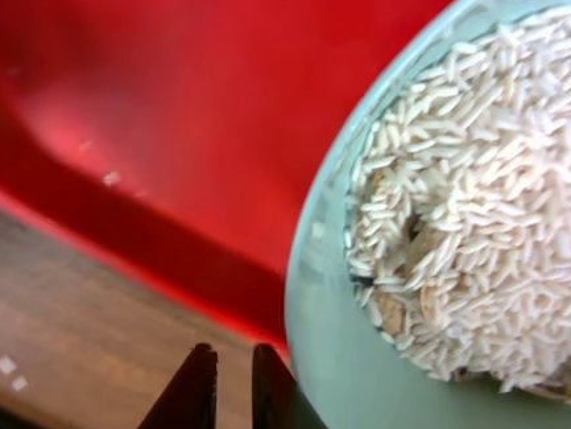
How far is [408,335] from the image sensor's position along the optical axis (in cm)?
12.0

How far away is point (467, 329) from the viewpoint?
0.118m

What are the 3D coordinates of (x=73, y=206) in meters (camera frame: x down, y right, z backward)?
(-0.002, -0.061, -0.117)

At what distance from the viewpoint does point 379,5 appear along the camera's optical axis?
0.101m

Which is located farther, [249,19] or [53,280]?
[53,280]

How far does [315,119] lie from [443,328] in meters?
0.064

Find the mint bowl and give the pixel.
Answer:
(330, 339)

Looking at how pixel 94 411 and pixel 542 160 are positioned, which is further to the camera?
pixel 94 411

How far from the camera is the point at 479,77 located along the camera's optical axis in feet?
0.335

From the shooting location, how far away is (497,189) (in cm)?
10.8

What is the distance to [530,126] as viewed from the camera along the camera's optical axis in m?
0.103

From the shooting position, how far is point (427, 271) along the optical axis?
0.113m

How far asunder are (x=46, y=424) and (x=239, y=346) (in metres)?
0.094

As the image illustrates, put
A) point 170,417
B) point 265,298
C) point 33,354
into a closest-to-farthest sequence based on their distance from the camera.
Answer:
point 170,417 < point 265,298 < point 33,354

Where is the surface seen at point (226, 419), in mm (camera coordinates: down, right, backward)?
(76, -22, -158)

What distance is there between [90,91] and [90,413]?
0.412 feet

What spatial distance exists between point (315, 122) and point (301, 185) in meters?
0.018

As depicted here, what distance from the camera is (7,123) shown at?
11.4 centimetres
